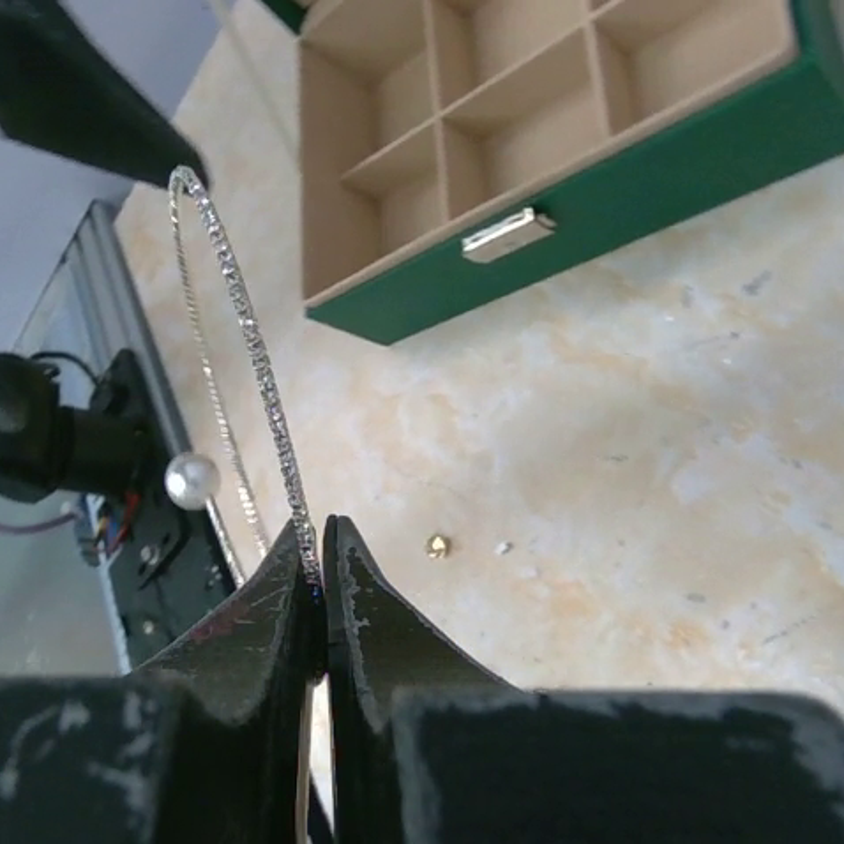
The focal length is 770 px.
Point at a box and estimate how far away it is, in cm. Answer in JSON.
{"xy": [532, 128], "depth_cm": 36.1}
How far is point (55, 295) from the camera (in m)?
0.79
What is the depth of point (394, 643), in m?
0.09
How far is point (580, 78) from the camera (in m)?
0.34
